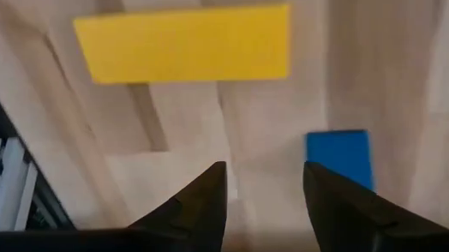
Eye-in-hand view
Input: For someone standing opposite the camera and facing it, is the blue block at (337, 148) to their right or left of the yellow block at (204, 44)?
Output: Left
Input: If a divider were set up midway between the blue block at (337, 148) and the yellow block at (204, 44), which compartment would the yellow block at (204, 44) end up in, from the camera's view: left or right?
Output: Left
